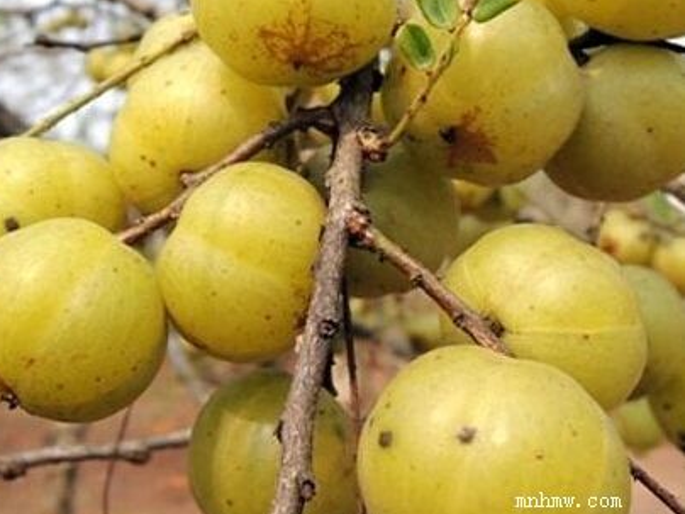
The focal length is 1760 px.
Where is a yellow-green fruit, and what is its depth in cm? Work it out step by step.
Position in the image: (487, 445)
Edge pixels: (361, 438), (623, 452)
Size in pixels = √((623 − 361)² + (452 − 438)²) = 262 px
Physical size ≈ 3.1 cm
Depth = focal length × physical size / size in pixels = 1760 × 3.1 / 262 = 20.8 cm
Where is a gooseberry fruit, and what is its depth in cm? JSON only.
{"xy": [61, 319], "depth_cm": 23.5}
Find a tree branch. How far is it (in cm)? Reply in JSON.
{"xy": [326, 267], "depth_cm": 21.6}
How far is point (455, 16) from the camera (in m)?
0.241
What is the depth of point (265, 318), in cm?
24.0
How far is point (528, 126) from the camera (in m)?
0.250
